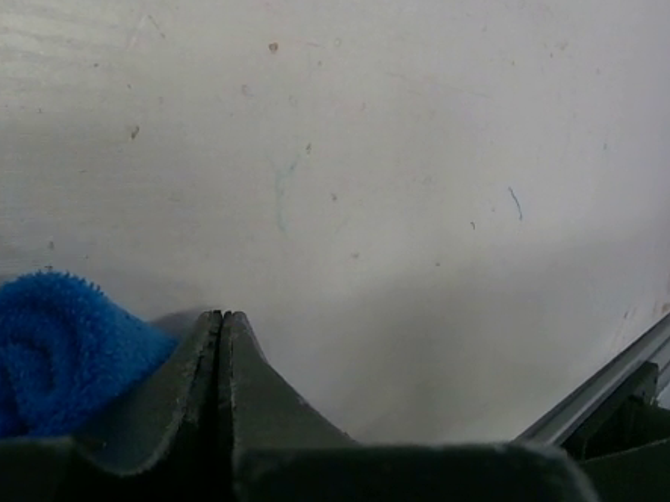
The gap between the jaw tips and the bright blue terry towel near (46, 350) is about 51 mm.
